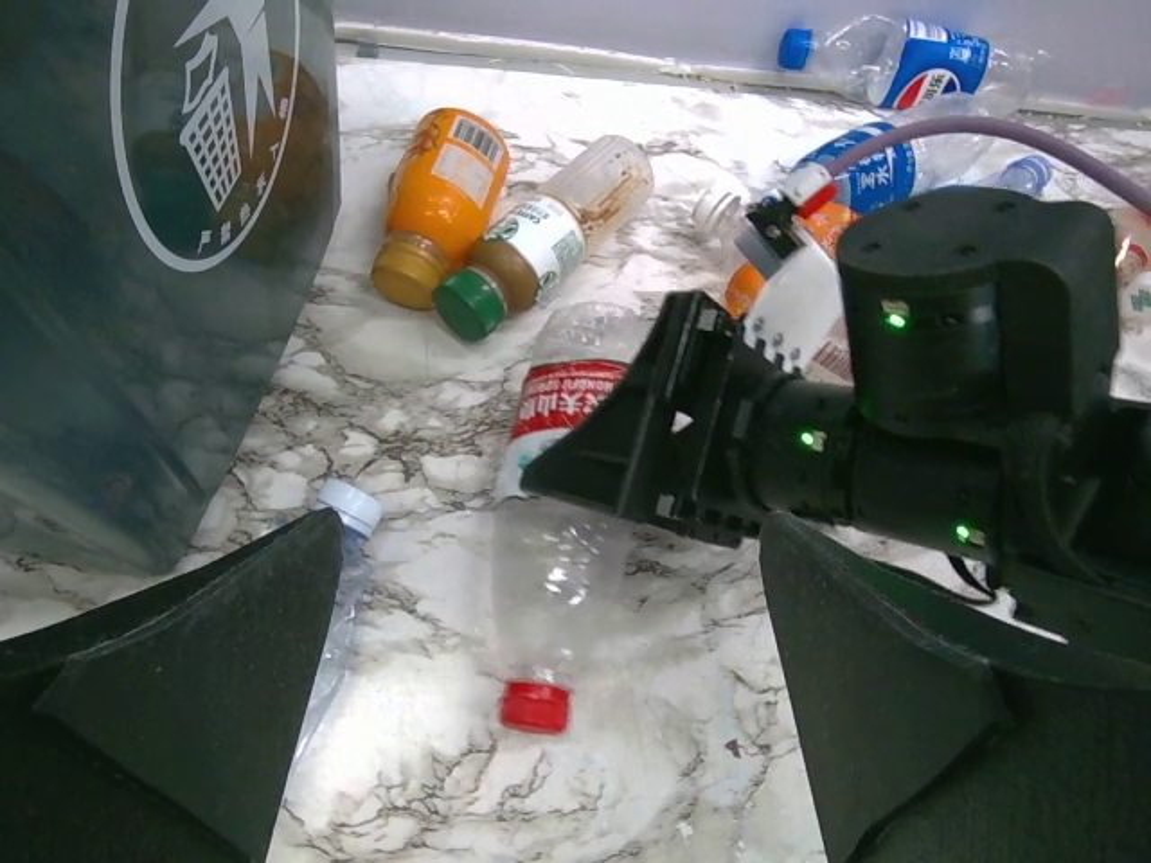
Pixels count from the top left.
Input: Width across the orange juice bottle at (450, 178), please. Tell me briefly.
Output: Probably around 6.1 centimeters.
Input: Width across the gold cap at (409, 270), please. Tell me briefly.
Output: Probably around 3.8 centimeters.
Input: What is the longest dimension of the orange juice bottle at (450, 178)? Answer in a sentence.
Output: It's 12.4 centimeters long.
Input: Could you estimate how far the gold cap at (409, 270) is from the camera? Tell me briefly.
Output: Looks like 39.8 centimeters.
Input: From where this photo was taken, how far away is the orange juice bottle at (450, 178)? Answer in a sentence.
Output: The orange juice bottle at (450, 178) sits about 40.8 centimeters away.
